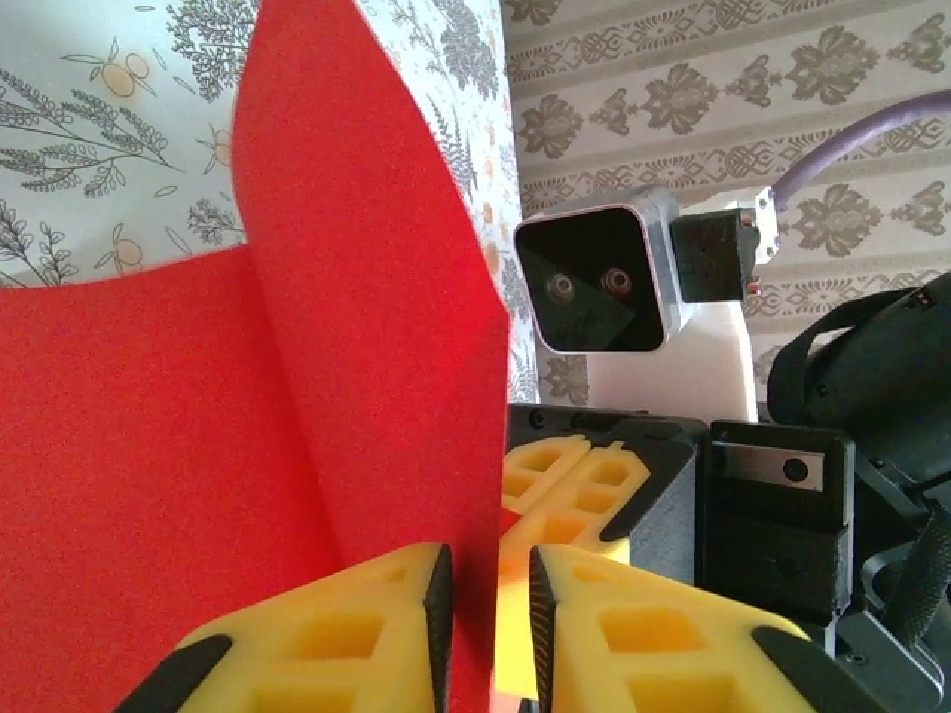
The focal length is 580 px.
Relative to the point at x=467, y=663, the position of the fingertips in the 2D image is higher.
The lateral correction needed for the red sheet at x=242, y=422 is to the left.
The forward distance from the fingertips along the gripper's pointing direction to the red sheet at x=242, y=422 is 4 in.
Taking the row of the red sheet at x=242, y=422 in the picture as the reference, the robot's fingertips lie below it.
